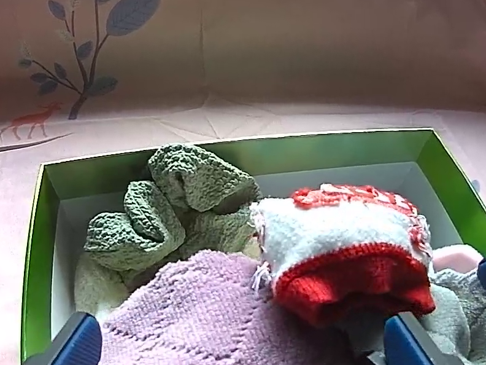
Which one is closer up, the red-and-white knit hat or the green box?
the red-and-white knit hat

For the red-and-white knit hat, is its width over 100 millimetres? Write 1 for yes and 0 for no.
0

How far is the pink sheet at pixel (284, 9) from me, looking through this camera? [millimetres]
about 352 millimetres

